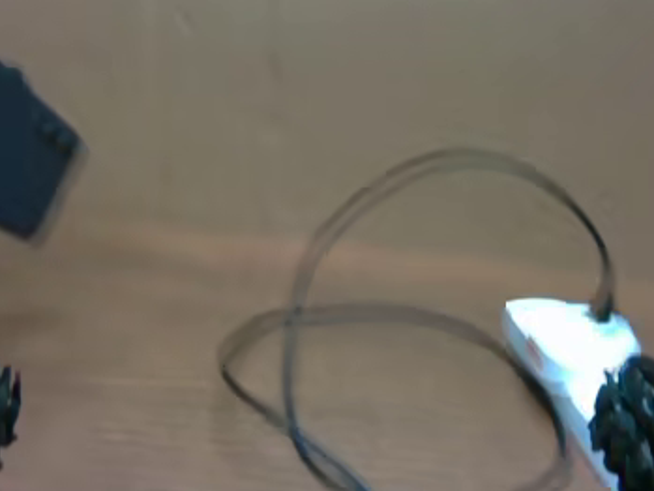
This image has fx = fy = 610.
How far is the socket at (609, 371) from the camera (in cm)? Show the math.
True size ~ 6.8 cm
Endpoints: (557, 407), (640, 350)
Size in the image = sqrt((640 - 557)**2 + (407 - 350)**2) = 101 px
Distance = focal length * true size / size in the image = 610 * 6.8 / 101 = 41.1 cm
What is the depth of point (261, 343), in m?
0.471
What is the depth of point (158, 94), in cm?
64.8
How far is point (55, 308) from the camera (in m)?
0.506
